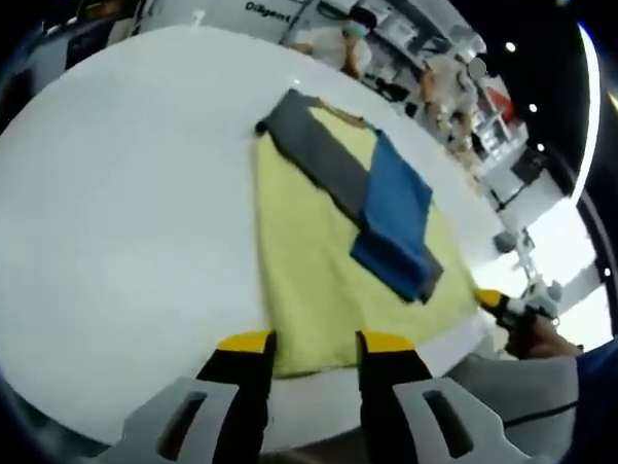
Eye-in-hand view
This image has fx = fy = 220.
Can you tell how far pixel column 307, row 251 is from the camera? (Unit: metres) 0.172 m
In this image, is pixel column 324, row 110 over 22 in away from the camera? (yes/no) no
